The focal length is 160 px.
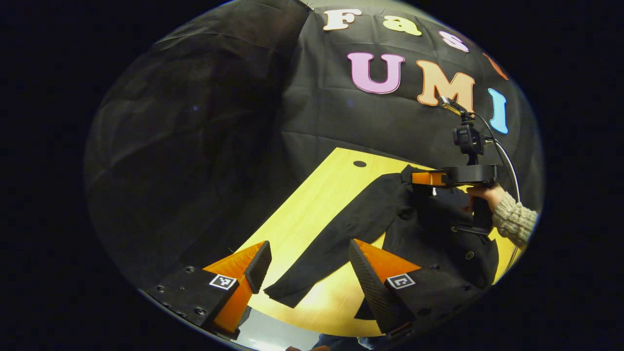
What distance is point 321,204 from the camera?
358 mm

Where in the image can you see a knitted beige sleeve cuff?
(512,221)

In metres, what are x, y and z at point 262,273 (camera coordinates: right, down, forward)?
(-0.041, 0.089, 0.098)

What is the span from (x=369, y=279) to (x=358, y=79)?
90.1 centimetres

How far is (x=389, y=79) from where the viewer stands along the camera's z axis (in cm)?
56.3

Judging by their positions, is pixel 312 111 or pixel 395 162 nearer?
pixel 395 162

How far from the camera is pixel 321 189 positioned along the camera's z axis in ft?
1.33

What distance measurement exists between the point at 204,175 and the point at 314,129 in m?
0.67

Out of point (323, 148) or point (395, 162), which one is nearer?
point (395, 162)

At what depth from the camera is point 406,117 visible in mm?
625

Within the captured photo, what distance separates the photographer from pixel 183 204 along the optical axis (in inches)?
13.00

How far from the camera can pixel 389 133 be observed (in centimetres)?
71.3

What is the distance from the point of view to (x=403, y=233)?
25.9cm

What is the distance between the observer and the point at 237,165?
59.2 centimetres

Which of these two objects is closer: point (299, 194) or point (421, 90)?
point (299, 194)

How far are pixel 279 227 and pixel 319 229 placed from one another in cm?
7.9

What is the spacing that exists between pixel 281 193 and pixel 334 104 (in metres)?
0.71

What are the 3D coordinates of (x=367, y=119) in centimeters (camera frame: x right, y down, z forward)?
(29.8, -35.1, 73.3)

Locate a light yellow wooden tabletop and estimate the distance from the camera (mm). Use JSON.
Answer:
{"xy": [317, 204], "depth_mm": 356}
